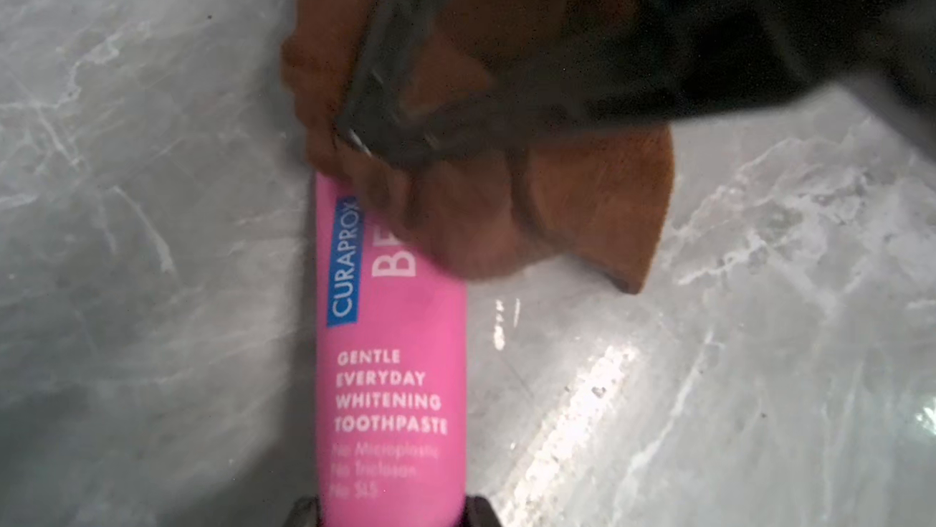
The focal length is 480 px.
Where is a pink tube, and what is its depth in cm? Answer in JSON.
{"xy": [391, 307], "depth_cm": 10.1}
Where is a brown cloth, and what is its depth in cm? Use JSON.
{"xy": [578, 197], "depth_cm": 11.8}
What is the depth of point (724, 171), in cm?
15.1
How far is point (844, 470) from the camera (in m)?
0.132
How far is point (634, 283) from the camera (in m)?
0.131
